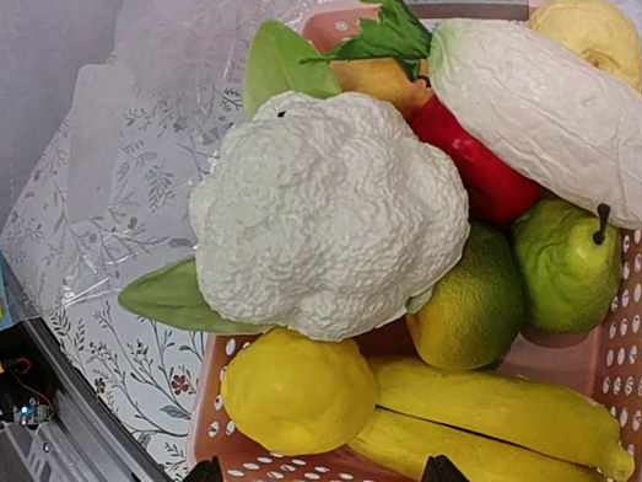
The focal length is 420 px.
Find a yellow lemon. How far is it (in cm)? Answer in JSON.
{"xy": [300, 390], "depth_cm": 16.6}
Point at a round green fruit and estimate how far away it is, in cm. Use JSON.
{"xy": [474, 309], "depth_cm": 17.0}
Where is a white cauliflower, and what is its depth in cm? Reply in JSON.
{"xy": [334, 209], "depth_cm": 13.7}
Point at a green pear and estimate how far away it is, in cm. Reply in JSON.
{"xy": [566, 266], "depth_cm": 15.4}
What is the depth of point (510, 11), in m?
0.197
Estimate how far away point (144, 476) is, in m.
0.285
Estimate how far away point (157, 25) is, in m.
0.451
